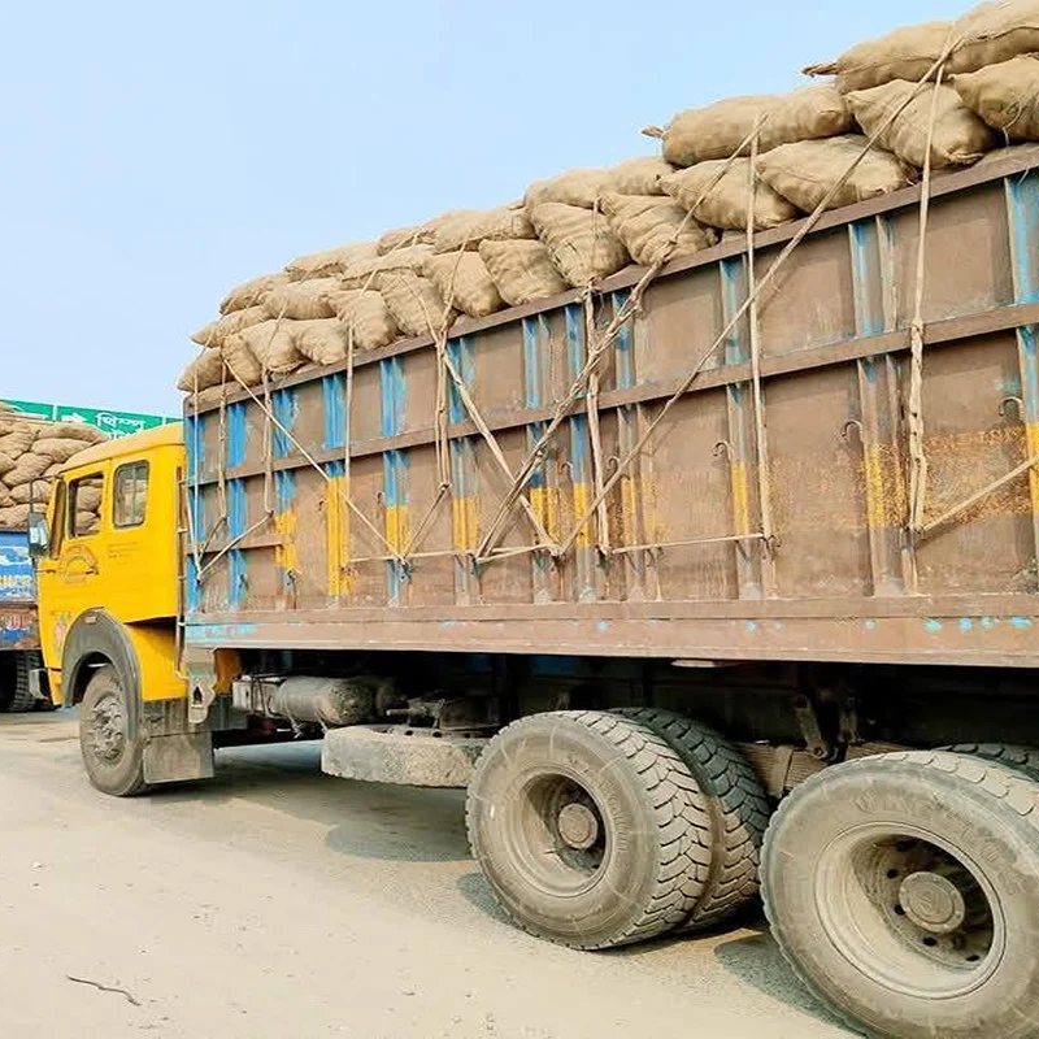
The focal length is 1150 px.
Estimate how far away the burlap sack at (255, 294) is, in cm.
632.4
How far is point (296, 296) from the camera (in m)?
5.86
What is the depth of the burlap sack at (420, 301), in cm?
517.6
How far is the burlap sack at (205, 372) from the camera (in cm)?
643.8
